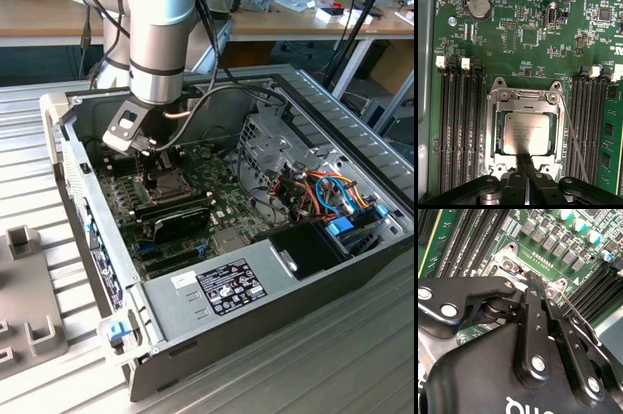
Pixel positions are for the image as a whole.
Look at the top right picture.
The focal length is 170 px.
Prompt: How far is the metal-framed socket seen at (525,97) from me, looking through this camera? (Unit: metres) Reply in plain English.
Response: That's 0.161 m.

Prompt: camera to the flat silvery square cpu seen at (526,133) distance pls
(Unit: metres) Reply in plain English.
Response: The depth is 0.160 m.

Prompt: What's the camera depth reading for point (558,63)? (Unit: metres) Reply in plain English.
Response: The camera is 0.170 m from point (558,63).

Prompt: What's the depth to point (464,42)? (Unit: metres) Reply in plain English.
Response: That's 0.158 m.

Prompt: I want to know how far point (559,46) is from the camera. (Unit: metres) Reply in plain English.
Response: 0.170 m, roughly.

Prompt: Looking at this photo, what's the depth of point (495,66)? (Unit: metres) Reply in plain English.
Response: Point (495,66) sits about 0.163 m away.

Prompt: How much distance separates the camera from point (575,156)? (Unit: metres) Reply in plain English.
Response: 0.174 m.

